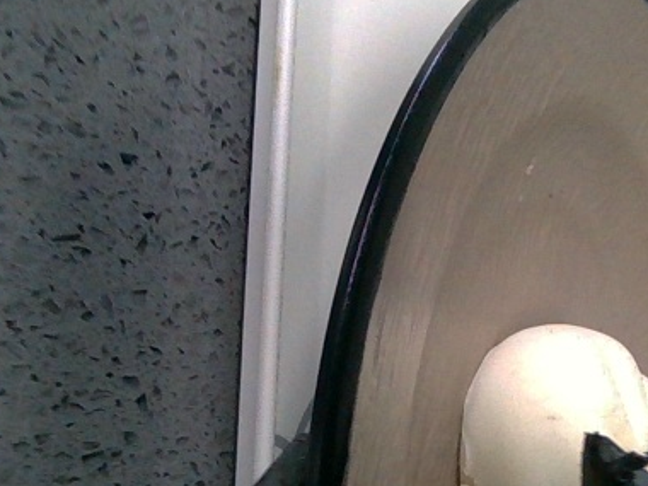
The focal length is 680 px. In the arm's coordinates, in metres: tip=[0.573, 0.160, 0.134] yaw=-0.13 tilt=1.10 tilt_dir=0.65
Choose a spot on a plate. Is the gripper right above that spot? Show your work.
Plate: pixel (556, 176)
Going straight down, the gripper lands at: (244, 442)
Gap right in the picture ≈ 0.065 m
Gap up in the picture ≈ 0.063 m
Picture right, in the arm's axes = (cos(yaw), sin(yaw)) = (cos(-0.13), sin(-0.13)) = (0.992, -0.130)
Picture up, in the arm's axes = (-sin(yaw), cos(yaw)) = (0.130, 0.992)
Move = gap right × picture right + gap up × picture up = 0.065 × (0.992, -0.130) + 0.063 × (0.130, 0.992) = (0.073, 0.054) m
New position = tip + move = (0.573, 0.160) + (0.073, 0.054) = (0.646, 0.214) m
Distance to move = √(0.073² + 0.054²) = 0.091 m
Lined up (within 0.02 m)? 0.091 ≥ 0.02, so no
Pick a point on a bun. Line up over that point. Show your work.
Bun: pixel (548, 432)
Going straight down, the gripper lands at: (244, 442)
Gap right in the picture ≈ 0.039 m
Gap up in the picture ≈ 0.002 m
Picture right, in the arm's axes = (cos(yaw), sin(yaw)) = (cos(-0.13), sin(-0.13)) = (0.992, -0.130)
Picture up, in the arm's axes = (-sin(yaw), cos(yaw)) = (0.130, 0.992)
Move = gap right × picture right + gap up × picture up = 0.039 × (0.992, -0.130) + 0.002 × (0.130, 0.992) = (0.039, -0.003) m
New position = tip + move = (0.573, 0.160) + (0.039, -0.003) = (0.612, 0.157) m
Distance to move = √(0.039² + (-0.003)²) = 0.039 m
Already lined up (within 0.02 m)? 0.039 ≥ 0.02, so no
